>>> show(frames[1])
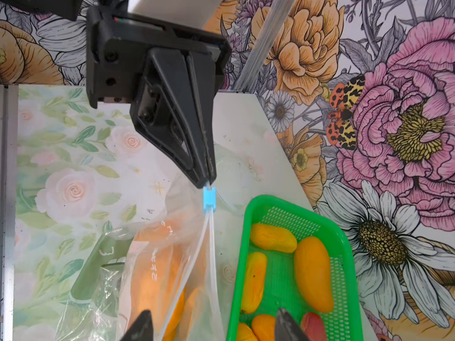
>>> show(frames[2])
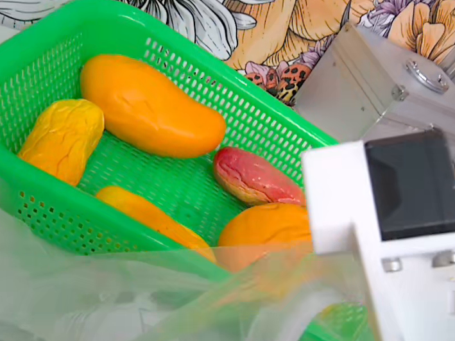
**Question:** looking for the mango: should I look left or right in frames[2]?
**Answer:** Left

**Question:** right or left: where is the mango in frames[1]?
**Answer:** Right

